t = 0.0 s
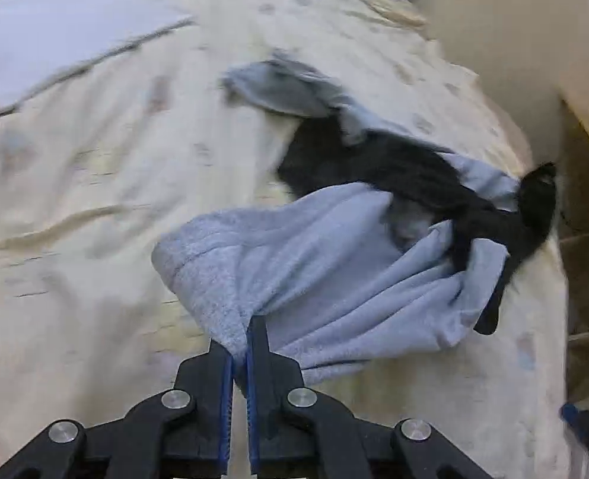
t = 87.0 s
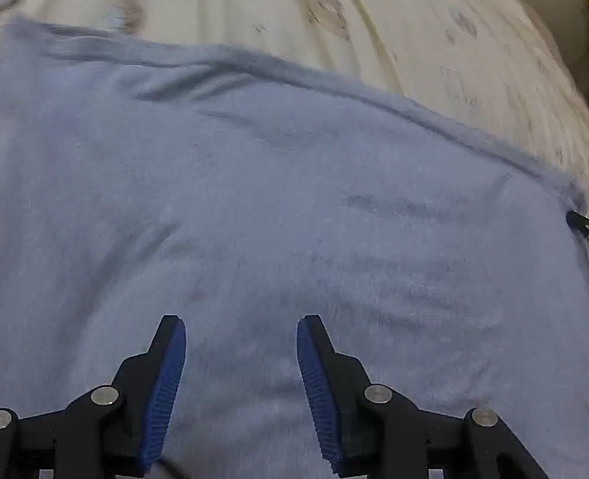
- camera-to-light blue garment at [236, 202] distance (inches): 9
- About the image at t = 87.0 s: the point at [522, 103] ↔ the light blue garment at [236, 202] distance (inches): 19
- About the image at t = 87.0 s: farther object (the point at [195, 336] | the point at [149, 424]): point at [195, 336]
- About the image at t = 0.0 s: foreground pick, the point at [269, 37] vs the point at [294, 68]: point at [294, 68]
